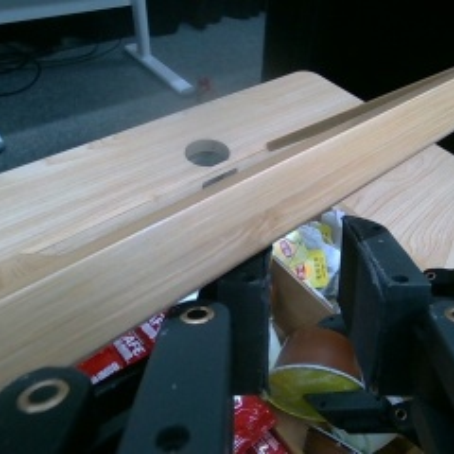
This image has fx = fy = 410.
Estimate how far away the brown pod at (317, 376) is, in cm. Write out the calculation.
Actual size: about 4.5 cm
Edge pixels: (298, 415), (339, 334)
Apparent size = sqrt((339 - 298)^2 + (415 - 334)^2) = 91 px
Depth = focal length * actual size / apparent size = 410 * 4.5 / 91 = 20.3 cm
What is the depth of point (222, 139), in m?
0.48
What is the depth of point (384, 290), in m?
0.07
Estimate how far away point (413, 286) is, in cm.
7.3
